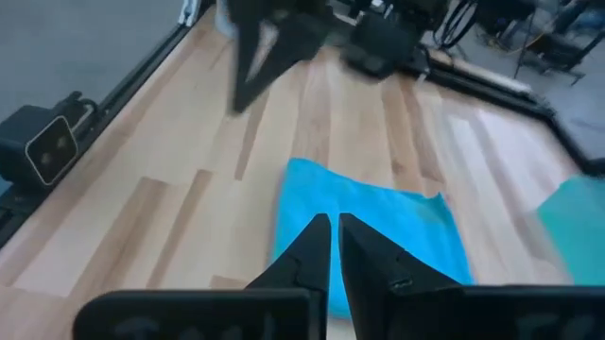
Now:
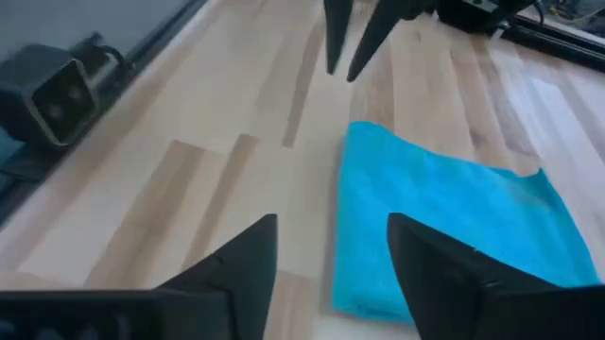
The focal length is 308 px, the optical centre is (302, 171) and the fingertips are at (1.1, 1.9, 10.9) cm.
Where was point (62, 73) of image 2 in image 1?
[52, 128]
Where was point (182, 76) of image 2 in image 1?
[149, 121]
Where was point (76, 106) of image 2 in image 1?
[62, 154]
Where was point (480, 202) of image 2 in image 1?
[391, 220]
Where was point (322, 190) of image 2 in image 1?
[264, 215]
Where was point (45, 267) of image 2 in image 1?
[36, 283]
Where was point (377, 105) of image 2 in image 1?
[315, 143]
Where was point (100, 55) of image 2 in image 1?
[80, 107]
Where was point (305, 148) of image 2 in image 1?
[252, 181]
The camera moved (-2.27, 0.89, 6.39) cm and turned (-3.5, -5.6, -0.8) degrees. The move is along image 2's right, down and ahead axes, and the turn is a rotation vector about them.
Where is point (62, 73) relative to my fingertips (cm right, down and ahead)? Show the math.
Same point in image 1: (52, 128)
Lens distortion: small
Corrected for the turn = (52, 128) rotated by (3.5, 5.6, 0.8) degrees = (97, 109)
Shift in y = 109 - 73 = 36 px
Pixels from centre = 109 - 171 = -62 px
Depth = (focal length × move down - pixels from centre × move ahead) / shift = (308 × 0.89 - (-62) × 6.39) / 36 = (274.12 - (-396.18)) / 36 = 670.3 / 36 = 18.6 cm
Right of the camera ≈ -14.7 cm
Down from the camera ≈ -6.1 cm
Offset = (right, down, depth) - fingertips = (-14.7, -6.1, 18.6) - (1.1, 1.9, 10.9) = (-15.8, -8.0, 7.7) cm
Is that point where the fingertips would close? no
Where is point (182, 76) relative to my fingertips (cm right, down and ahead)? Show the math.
Same point in image 1: (149, 121)
Lens distortion: small
Corrected for the turn = (149, 121) rotated by (3.5, 5.6, 0.8) degrees = (184, 102)
Shift in y = 102 - 76 = 26 px
Pixels from centre = 102 - 171 = -69 px
Depth = (focal length × move down - pixels from centre × move ahead) / shift = (308 × 0.89 - (-69) × 6.39) / 26 = (274.12 - (-440.91)) / 26 = 715.03 / 26 = 27.5 cm
Right of the camera = (x - centre x) × depth / focal length = (182 - 302) × 27.5 / 308 = -10.7 cm
Down from the camera = (y - centre y) × depth / focal length = (76 - 171) × 27.5 / 308 = -8.5 cm
Offset = (right, down, depth) - fingertips = (-10.7, -8.5, 27.5) - (1.1, 1.9, 10.9) = (-11.8, -10.4, 16.6) cm
Is that point where the fingertips would close? no
